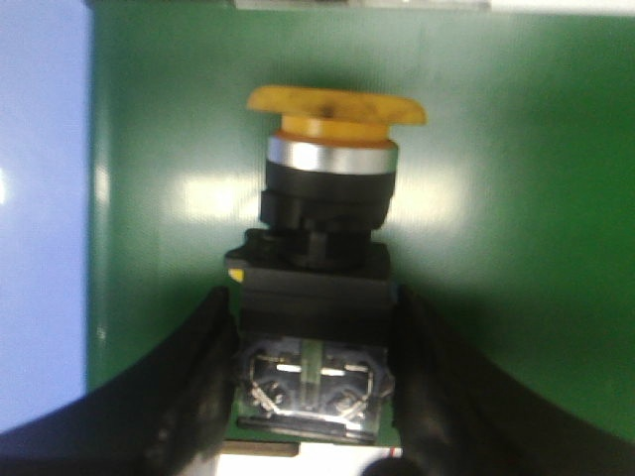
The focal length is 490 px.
Give me the range from the camera to point <66, 253>. Answer in centimeters. No need to be exact. Tell me briefly.
That's 17 cm.

How far away does point <177, 294> sit from the point where this was shot in centimeters? No need to be exact. Tell me briefly.
17 cm, roughly.

Say the depth of point <296, 277>. Answer in centimeters. No need to be exact. Tell me briefly.
Looks like 11 cm.

I want to know how far point <130, 104> is from the camera. Answer in centimeters. No need to be exact. Tell me briefly.
It's about 16 cm away.

Tell me the distance from the viewpoint to point <207, 165>. Answer in centimeters. No need to be exact. Tell me briefly.
Depth: 16 cm.

What depth would a depth sensor at the camera report for point <19, 280> in centimeters? No need to be exact. Tell me briefly.
Estimated at 17 cm.

Has point <367, 291> got more than 20 cm of space between it and the camera?
no

